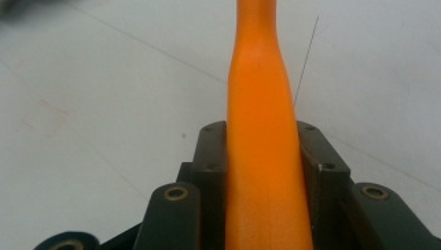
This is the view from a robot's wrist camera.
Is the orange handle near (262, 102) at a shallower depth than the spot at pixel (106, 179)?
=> Yes
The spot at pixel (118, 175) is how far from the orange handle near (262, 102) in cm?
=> 13.4
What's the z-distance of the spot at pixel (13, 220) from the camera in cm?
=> 20.3
